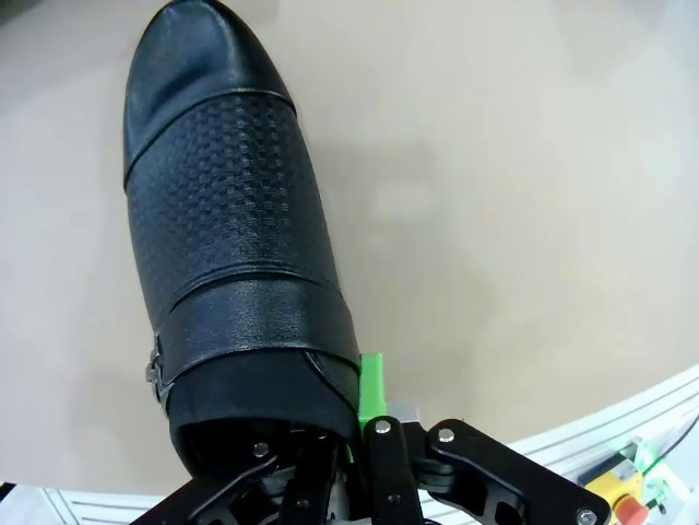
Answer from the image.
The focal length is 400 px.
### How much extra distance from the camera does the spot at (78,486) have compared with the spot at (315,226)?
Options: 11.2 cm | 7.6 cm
7.6 cm

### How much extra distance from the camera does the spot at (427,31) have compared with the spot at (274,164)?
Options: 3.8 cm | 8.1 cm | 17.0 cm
3.8 cm

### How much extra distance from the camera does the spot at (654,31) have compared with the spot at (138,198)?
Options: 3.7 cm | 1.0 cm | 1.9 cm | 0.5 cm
3.7 cm

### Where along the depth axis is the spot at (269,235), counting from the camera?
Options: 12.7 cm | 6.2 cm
12.7 cm

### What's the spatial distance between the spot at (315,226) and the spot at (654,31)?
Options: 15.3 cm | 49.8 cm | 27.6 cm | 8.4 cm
27.6 cm

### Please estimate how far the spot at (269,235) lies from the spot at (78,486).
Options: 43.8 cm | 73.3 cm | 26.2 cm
26.2 cm

